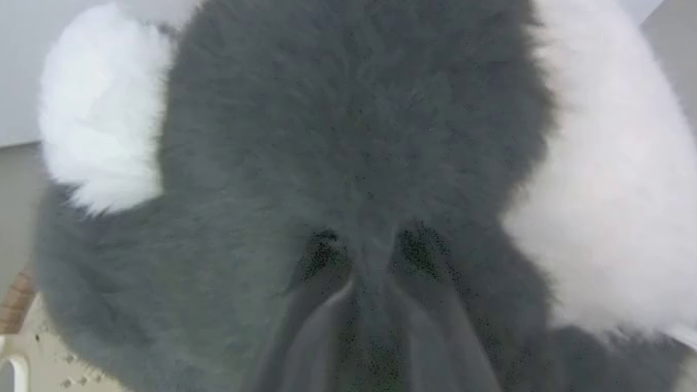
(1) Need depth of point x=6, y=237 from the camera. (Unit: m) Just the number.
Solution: 0.43
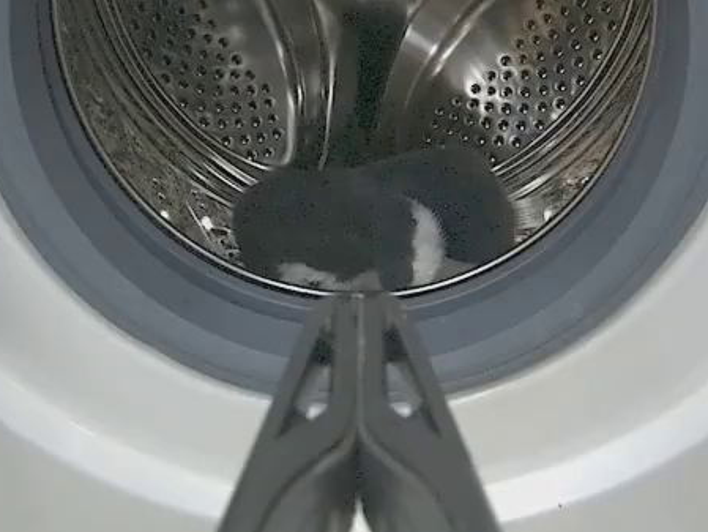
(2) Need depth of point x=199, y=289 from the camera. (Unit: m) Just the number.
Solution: 0.45
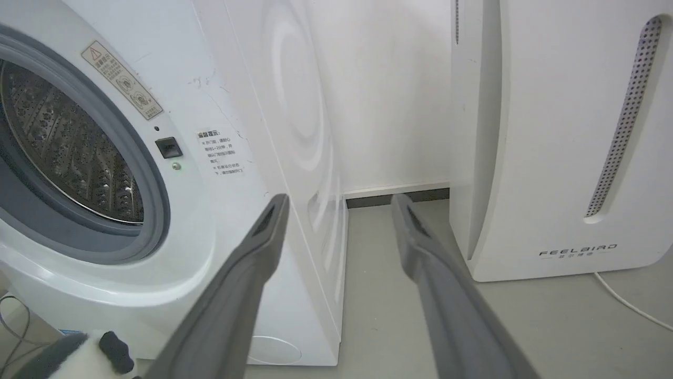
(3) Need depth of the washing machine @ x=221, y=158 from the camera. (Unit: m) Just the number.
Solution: 0.26
